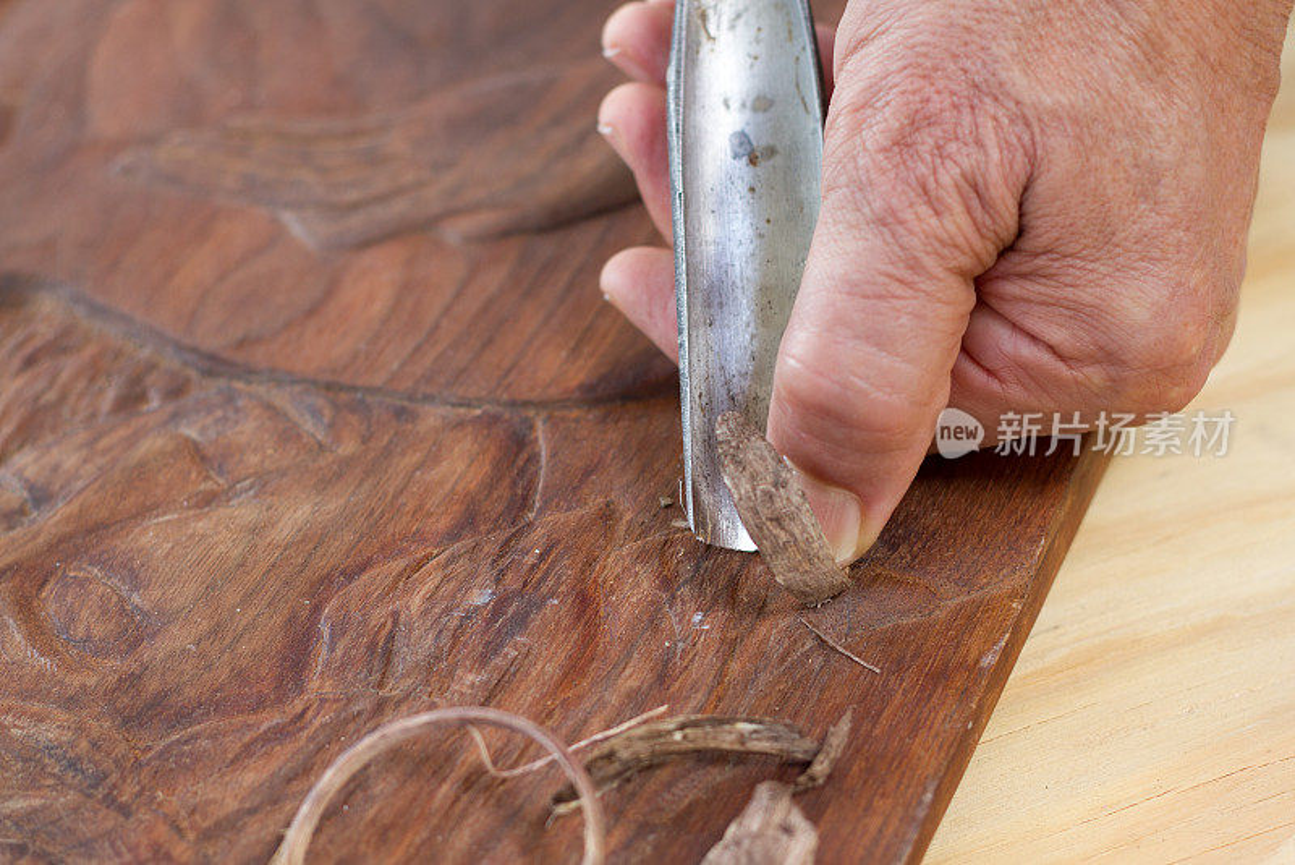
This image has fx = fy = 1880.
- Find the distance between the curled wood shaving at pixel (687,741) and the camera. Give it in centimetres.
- Approximately 25.6 centimeters.
